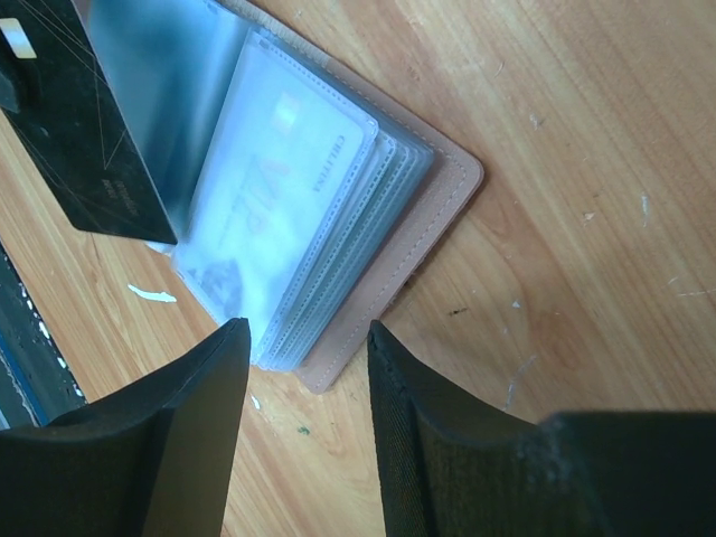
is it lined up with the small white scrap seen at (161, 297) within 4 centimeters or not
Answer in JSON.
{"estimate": false}

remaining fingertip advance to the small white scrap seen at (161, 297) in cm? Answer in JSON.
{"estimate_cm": 5.1}

